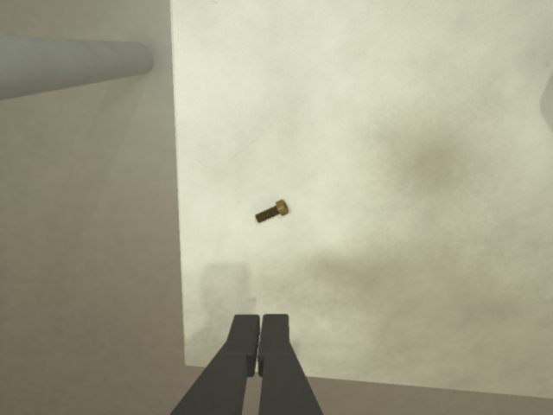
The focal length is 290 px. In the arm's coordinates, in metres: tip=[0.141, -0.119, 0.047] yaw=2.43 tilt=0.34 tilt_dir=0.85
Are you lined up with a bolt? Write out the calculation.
Bolt: pixel (273, 212)
Going straight down, the gripper lands at: (271, 192)
Gap right in the picture: about 0.002 m
Gap up in the picture: about -0.013 m
Picture right, in the arm's axes = (cos(yaw), sin(yaw)) = (cos(2.43), sin(2.43)) = (-0.757, 0.653)
Picture up, in the arm's axes = (-sin(yaw), cos(yaw)) = (-0.653, -0.757)
Move = gap right * picture right + gap up * picture up = 0.002 * (-0.757, 0.653) + (-0.013) * (-0.653, -0.757) = (0.007, 0.011) m
New position = tip + move = (0.141, -0.119) + (0.007, 0.011) = (0.148, -0.108) m
Length of the move = sqrt(0.007^2 + 0.011^2) = 0.013 m
Lined up (within 0.02 m)? 0.013 < 0.02, so yes
